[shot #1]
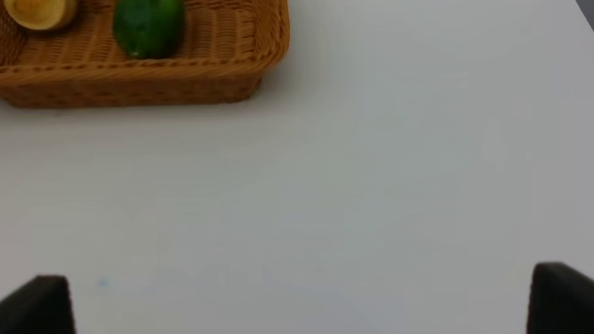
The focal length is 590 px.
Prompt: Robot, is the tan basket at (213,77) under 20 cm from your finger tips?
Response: no

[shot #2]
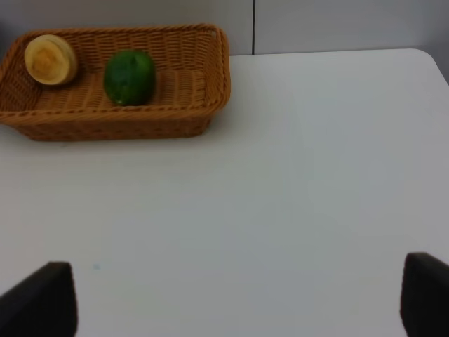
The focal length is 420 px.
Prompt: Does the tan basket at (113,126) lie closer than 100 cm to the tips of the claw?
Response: yes

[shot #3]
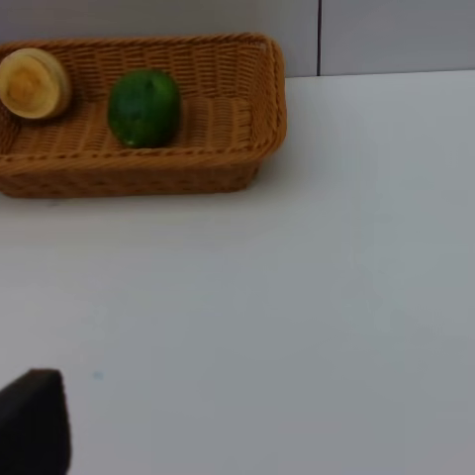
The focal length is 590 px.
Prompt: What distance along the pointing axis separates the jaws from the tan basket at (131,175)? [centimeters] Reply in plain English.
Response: 39.5 cm forward.

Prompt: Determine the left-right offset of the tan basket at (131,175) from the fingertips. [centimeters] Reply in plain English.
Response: From here, 12.7 cm left.

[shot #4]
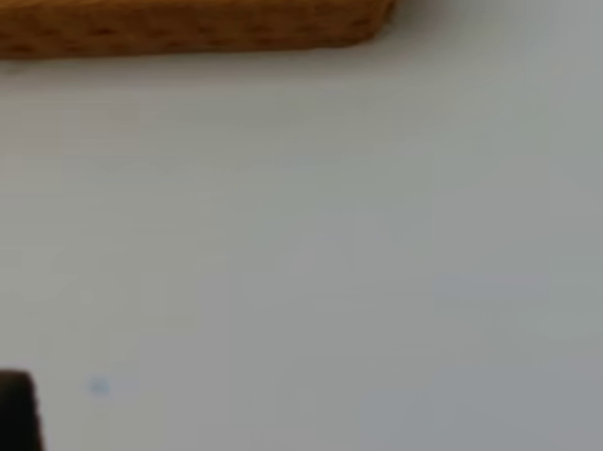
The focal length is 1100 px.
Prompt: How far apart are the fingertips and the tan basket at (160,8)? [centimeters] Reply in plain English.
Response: About 41.2 cm from the tan basket at (160,8).

